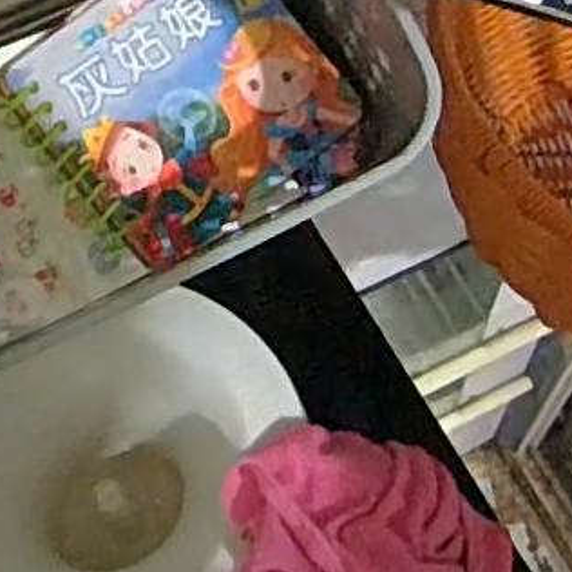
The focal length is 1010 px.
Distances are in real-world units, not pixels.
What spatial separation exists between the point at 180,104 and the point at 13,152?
0.208ft

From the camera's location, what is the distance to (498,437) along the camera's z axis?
1.541 meters

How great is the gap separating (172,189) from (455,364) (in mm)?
722

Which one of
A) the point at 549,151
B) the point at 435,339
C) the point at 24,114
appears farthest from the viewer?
the point at 435,339

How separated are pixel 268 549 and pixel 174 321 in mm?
118

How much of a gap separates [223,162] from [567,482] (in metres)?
1.149

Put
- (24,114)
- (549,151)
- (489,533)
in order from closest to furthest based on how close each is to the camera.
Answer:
(24,114)
(489,533)
(549,151)

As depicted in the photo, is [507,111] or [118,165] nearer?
[118,165]

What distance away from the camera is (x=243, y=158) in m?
0.375

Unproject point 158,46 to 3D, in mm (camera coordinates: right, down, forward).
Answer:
(-47, -88, 376)

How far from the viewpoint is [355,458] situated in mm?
410

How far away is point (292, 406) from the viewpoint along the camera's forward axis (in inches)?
17.39

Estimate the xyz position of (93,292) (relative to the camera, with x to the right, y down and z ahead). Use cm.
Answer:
(-7.1, 0.2, 36.7)

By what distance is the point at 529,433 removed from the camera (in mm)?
1436

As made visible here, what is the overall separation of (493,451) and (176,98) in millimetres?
1281

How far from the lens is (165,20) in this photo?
37.8 centimetres

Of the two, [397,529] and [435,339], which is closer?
[397,529]

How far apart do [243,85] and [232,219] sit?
0.051 meters

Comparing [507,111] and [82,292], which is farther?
[507,111]

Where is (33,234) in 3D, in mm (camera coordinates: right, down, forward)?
(-93, -19, 368)

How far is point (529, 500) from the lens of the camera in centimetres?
147.2

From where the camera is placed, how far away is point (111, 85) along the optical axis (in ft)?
1.214

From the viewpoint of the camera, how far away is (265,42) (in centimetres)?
38.4
